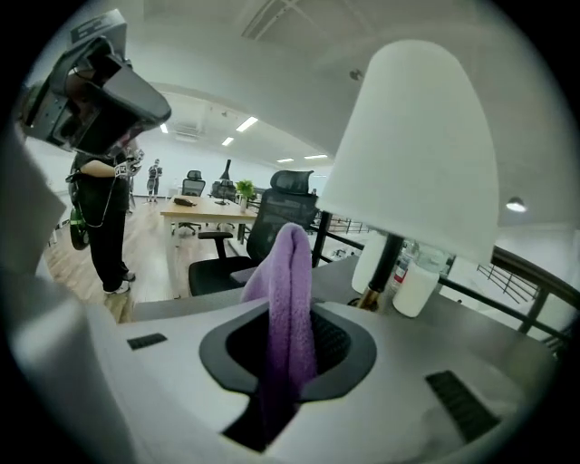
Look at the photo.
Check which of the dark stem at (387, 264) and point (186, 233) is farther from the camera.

Point (186, 233)

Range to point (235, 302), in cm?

24cm

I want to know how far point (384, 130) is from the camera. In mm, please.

67mm

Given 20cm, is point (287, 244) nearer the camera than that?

Yes

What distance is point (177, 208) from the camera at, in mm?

832mm

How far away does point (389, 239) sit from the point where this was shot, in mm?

109mm

